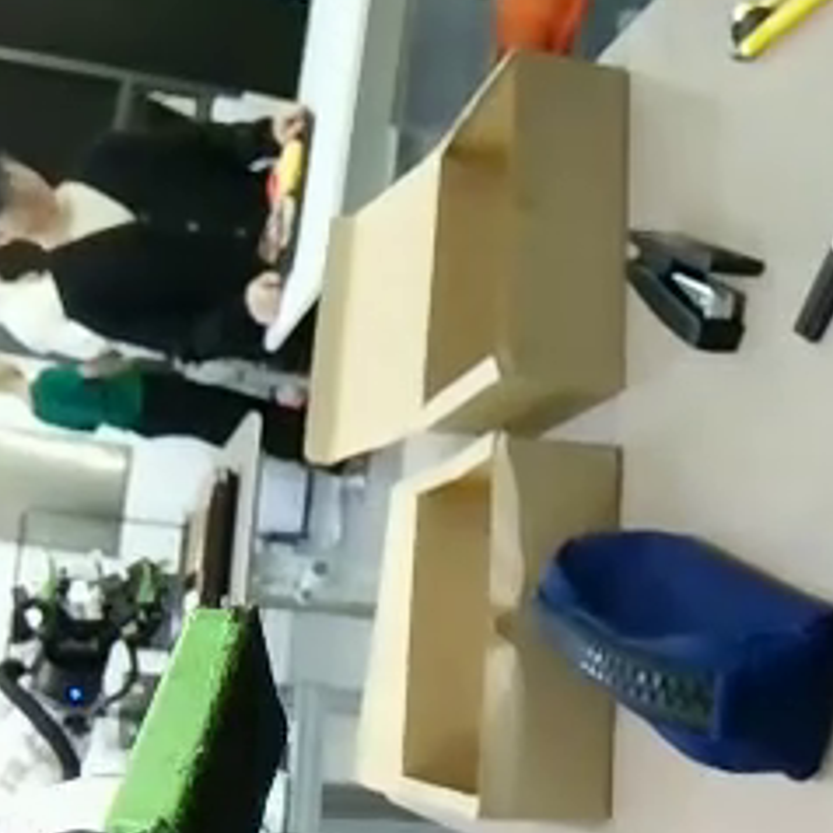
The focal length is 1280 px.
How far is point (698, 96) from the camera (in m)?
0.789
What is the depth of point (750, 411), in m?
0.667
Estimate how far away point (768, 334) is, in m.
0.663
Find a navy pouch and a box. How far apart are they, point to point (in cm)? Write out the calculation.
Navy pouch: pixel (722, 656), depth ≈ 53.7 cm
Box: pixel (442, 754), depth ≈ 89.7 cm
Offset in the image plane ≈ 23.5 cm
Depth offset = 89.7 - 53.7 = 36.0 cm
Straight-line distance = sqrt(offset in the image plane^2 + depth offset^2) = sqrt(23.5^2 + 36.0^2) = 43.0 cm
